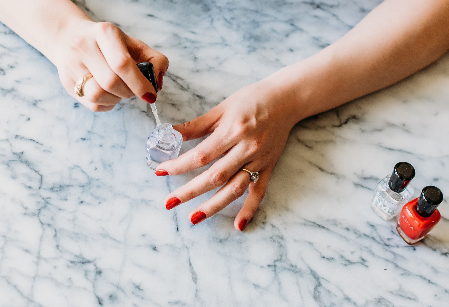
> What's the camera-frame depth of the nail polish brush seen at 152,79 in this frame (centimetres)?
42.5 centimetres
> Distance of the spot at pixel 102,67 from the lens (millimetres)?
411 millimetres
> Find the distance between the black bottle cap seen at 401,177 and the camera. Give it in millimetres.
403 millimetres
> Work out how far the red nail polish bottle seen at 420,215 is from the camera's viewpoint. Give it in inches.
16.2 inches
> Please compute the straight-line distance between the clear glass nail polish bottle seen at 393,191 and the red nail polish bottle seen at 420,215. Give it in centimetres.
3.2 centimetres
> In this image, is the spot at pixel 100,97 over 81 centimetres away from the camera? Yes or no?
no
